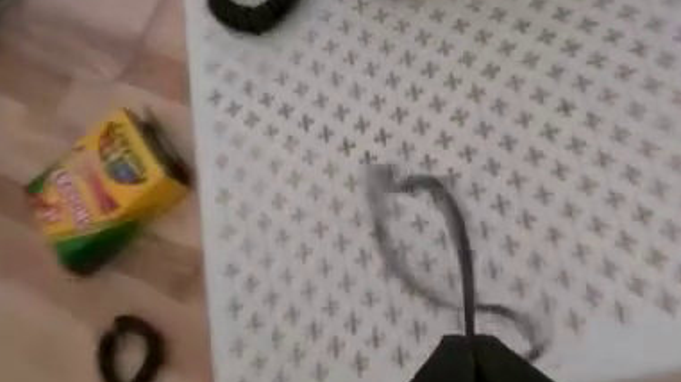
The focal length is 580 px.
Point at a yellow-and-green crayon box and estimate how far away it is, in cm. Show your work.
Position in the image: (118, 179)
Endpoints: (49, 239), (167, 138)
Size in the image = sqrt((167 - 49)**2 + (239 - 138)**2) = 155 px
Real size ~ 10.7 cm
Distance from the camera = focal length * real size / size in the image = 580 * 10.7 / 155 = 40.0 cm
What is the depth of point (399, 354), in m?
0.216
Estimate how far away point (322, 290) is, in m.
0.229
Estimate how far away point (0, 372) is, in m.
0.421
